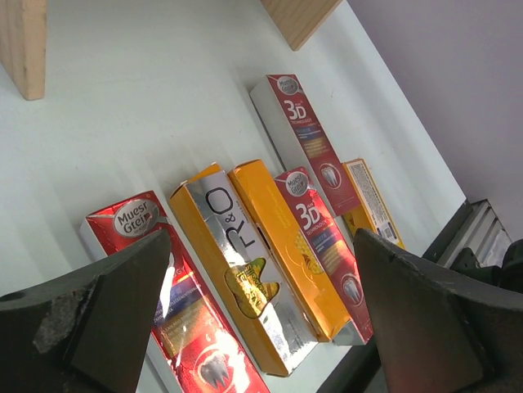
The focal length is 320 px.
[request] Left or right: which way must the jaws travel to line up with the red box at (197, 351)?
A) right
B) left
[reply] B
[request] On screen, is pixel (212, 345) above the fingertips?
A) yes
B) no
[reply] B
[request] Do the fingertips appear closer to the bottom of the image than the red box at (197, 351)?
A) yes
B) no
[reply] B
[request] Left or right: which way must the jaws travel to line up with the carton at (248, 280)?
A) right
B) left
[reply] B
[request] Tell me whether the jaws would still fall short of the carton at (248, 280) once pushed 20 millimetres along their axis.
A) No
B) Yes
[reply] B
